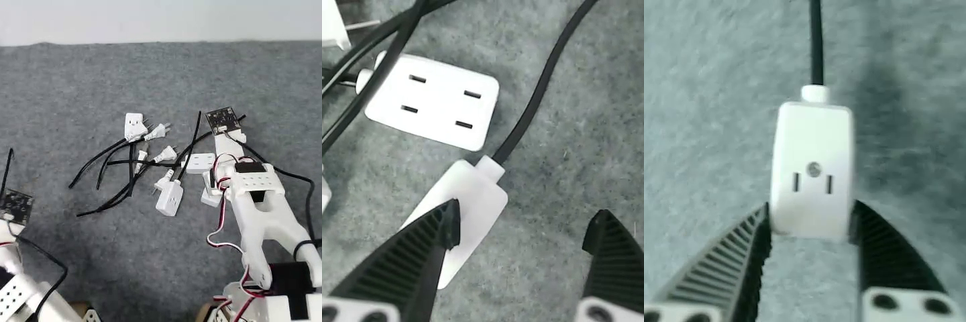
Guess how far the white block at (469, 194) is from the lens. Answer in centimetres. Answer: 12.4
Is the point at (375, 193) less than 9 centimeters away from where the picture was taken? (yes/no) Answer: No
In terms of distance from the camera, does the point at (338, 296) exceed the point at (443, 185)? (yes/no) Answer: No
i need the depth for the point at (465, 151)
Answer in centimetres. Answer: 13.9
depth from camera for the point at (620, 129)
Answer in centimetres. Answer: 14.2
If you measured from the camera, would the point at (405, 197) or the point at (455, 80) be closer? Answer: point at (455, 80)
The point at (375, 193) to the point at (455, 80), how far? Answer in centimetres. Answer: 6.4
